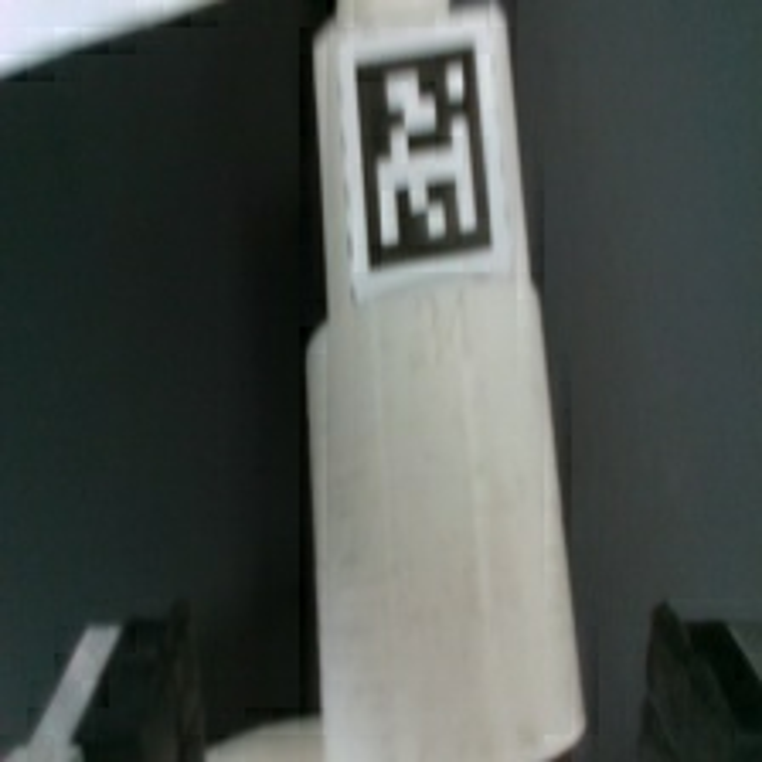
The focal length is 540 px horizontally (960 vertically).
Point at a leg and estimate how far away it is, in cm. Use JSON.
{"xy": [426, 409], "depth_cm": 7.5}
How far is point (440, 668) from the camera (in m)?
0.072
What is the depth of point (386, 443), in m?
0.076
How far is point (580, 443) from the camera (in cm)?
12.2
